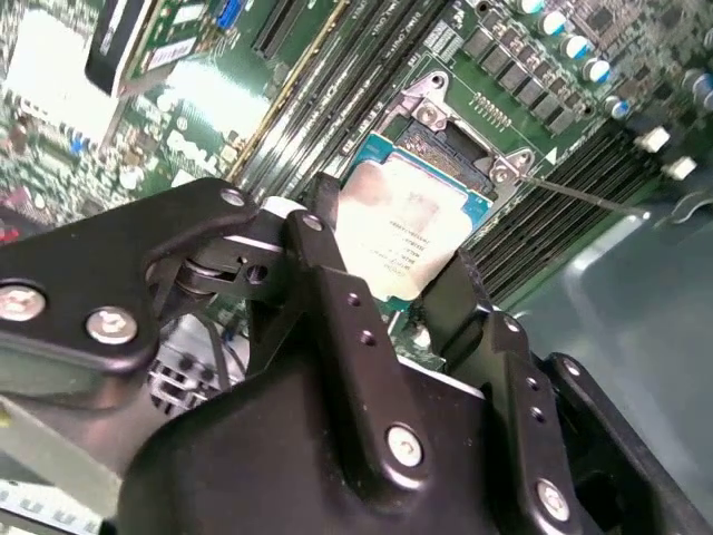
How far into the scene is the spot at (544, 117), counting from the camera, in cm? 19.4 centimeters
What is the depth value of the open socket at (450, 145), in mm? 207 millimeters
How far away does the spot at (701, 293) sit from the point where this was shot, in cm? 17.3 centimeters
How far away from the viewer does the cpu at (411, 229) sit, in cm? 14.6 centimeters
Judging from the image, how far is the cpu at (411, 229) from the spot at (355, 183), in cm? 2.4 centimeters
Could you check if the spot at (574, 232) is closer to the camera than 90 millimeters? No
